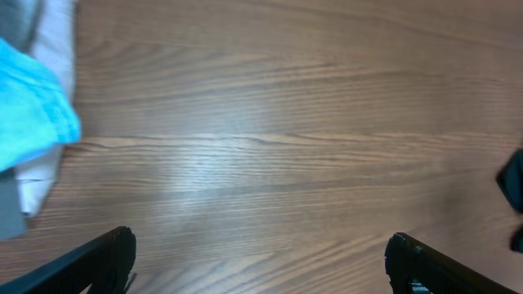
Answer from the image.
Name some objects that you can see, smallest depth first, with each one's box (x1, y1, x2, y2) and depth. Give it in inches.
bright blue cloth: [0, 39, 81, 172], 7.8 in
white cloth: [16, 0, 76, 216], 11.0 in

